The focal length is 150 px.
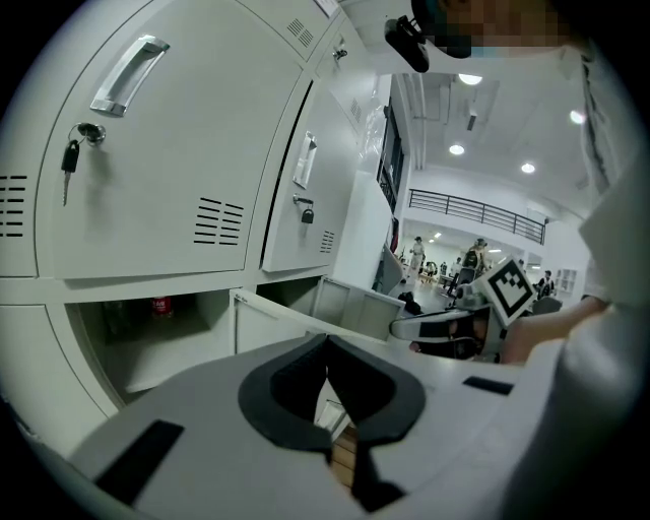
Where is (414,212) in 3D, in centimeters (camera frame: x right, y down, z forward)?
(379.0, -197.7, 578.4)

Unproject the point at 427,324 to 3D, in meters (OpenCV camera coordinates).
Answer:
(0.128, 0.082, 0.163)

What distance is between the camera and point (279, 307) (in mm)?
228

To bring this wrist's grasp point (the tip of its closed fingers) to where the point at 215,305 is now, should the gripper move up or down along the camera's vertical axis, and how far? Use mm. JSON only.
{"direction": "down", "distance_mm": 61}

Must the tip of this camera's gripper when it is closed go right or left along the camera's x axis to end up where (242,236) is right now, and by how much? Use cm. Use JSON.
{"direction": "left", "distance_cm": 13.8}

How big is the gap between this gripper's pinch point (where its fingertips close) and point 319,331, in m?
0.092

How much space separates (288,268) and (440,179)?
7810mm

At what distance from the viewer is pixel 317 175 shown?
30.5cm

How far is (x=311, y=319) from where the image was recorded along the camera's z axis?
0.212 m

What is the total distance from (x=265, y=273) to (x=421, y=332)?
27.4 centimetres

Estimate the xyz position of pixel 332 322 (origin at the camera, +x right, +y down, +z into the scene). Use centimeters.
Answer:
(2.5, 20.7, 48.0)

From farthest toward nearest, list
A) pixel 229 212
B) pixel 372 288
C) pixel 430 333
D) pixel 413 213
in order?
pixel 413 213, pixel 372 288, pixel 229 212, pixel 430 333

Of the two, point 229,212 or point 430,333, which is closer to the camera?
point 430,333

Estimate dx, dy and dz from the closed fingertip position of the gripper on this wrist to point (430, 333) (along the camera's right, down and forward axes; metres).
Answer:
(0.123, 0.039, 0.048)

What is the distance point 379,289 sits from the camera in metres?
0.912

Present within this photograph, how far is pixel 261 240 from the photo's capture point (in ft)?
0.842

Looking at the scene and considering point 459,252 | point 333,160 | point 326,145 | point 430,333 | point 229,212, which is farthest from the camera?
point 459,252

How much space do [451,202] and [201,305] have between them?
25.489 ft

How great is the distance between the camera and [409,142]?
4371 mm

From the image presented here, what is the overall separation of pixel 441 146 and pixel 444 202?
2259mm

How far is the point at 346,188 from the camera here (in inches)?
17.57

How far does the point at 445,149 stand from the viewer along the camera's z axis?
168.22 inches

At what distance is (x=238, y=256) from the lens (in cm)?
22.6

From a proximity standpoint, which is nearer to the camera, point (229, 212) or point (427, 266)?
point (229, 212)

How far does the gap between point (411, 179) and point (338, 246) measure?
734.1 cm

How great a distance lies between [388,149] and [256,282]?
15.512 feet

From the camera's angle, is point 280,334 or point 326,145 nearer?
point 280,334
